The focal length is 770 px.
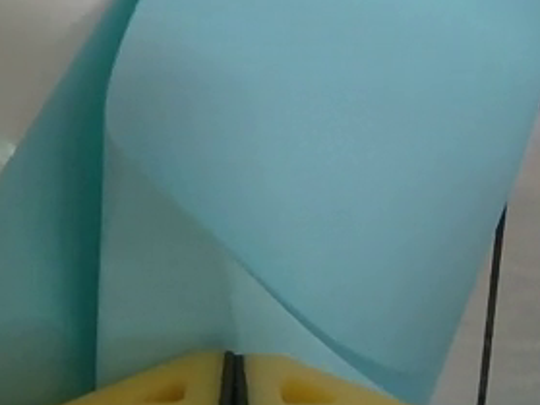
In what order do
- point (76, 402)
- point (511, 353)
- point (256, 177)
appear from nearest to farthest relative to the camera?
point (76, 402), point (256, 177), point (511, 353)

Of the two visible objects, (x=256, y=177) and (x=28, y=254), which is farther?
(x=256, y=177)

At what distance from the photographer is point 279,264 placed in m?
0.11

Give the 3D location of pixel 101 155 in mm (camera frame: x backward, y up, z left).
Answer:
(-85, 5, 19)

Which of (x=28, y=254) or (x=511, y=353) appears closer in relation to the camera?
(x=28, y=254)

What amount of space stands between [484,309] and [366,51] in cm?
7.0

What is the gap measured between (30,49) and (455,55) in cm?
8.7

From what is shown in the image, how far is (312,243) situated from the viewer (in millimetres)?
115

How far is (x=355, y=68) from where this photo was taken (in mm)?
117

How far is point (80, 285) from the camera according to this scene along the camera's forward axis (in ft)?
0.28

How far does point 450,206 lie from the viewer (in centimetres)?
14.5

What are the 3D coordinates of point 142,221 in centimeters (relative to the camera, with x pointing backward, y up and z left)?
(-9.0, -0.2, 1.5)

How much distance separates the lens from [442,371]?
153 millimetres

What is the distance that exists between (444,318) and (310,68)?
0.204 ft

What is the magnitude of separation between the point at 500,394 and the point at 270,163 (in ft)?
0.32

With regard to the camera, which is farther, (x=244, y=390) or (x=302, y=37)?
(x=302, y=37)

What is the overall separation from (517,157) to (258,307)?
8.3 cm

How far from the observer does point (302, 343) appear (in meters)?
0.12

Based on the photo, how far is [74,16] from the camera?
0.08m

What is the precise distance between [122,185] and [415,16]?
65 mm

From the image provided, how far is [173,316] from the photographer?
0.10 metres

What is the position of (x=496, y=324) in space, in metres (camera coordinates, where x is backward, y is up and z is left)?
(-0.169, -0.025, -0.048)

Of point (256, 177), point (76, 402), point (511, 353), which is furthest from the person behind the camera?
point (511, 353)
